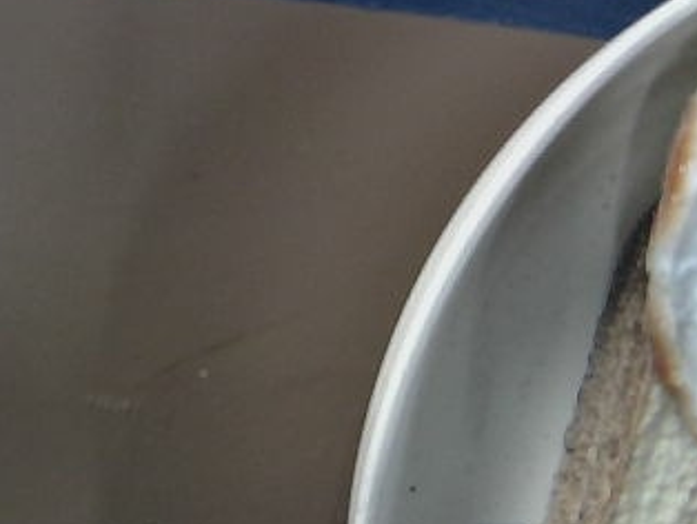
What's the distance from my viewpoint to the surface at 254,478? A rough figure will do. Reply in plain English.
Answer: The z-distance from the camera to the surface at 254,478 is 0.18 metres.
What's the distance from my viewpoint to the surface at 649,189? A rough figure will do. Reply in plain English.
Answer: The z-distance from the camera to the surface at 649,189 is 0.19 metres.
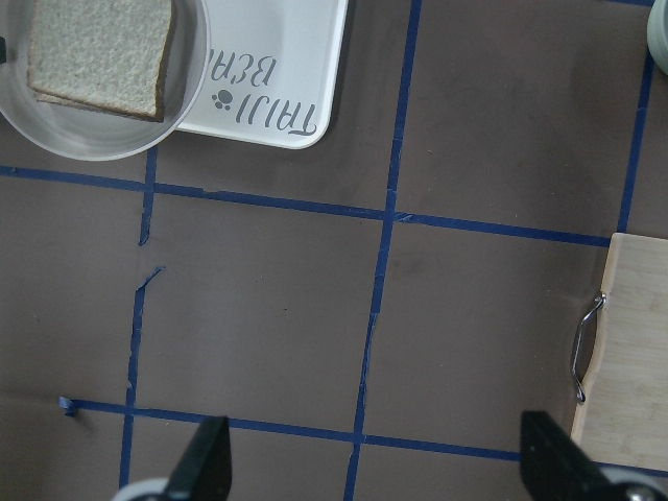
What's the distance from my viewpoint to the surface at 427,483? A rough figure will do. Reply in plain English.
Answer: The z-distance from the camera to the surface at 427,483 is 0.52 metres.
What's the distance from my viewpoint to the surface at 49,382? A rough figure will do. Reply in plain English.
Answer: The z-distance from the camera to the surface at 49,382 is 0.51 metres.
